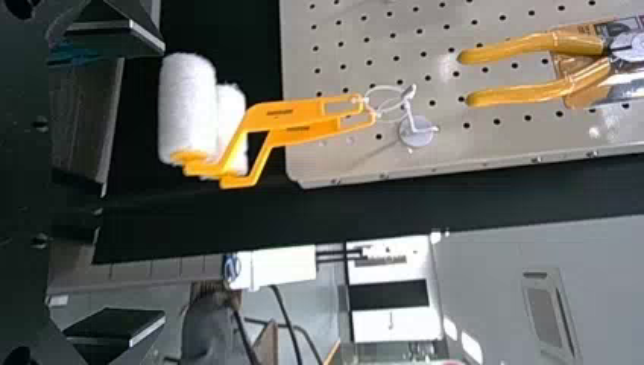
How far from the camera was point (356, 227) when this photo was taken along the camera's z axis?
356 millimetres

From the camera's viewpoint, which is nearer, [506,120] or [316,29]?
[506,120]

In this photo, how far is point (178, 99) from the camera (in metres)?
0.246

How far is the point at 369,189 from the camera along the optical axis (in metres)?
0.362

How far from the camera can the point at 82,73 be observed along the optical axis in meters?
0.425

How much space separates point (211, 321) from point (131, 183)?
82.3 cm

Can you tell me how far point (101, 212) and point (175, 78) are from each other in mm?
267

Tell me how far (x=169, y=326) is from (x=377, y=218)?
5.575ft

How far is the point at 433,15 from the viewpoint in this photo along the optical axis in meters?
0.362

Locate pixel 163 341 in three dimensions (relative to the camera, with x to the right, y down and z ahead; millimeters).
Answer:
(-797, 780, 1590)

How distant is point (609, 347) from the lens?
91.29 inches

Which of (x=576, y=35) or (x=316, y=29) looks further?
(x=316, y=29)

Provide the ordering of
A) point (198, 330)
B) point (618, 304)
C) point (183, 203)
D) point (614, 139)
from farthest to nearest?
point (618, 304)
point (198, 330)
point (183, 203)
point (614, 139)

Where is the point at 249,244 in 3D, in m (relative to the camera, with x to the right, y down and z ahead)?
(-0.087, 0.071, 0.372)

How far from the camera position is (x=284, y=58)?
0.379 m

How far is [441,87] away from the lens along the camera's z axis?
341mm

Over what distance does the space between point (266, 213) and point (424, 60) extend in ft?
0.792

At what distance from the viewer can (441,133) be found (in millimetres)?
329

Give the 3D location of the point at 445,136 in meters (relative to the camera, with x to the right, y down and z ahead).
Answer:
(0.118, -0.045, 0.328)

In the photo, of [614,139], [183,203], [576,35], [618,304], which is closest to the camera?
[576,35]

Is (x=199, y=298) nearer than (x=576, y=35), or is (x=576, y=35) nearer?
(x=576, y=35)

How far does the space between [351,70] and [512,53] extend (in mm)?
163

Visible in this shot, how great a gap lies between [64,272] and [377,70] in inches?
16.46
